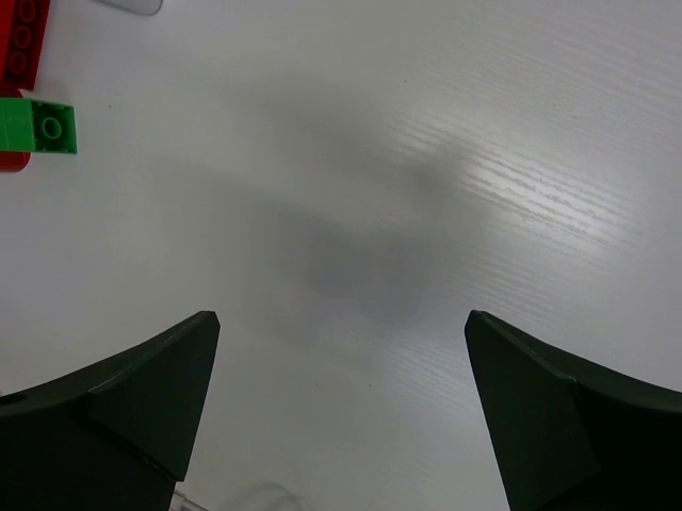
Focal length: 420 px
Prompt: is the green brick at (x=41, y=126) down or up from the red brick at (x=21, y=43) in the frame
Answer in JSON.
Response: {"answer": "down"}

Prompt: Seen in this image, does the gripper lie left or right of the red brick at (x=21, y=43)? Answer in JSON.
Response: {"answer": "right"}

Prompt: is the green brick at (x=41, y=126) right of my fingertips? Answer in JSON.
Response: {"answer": false}

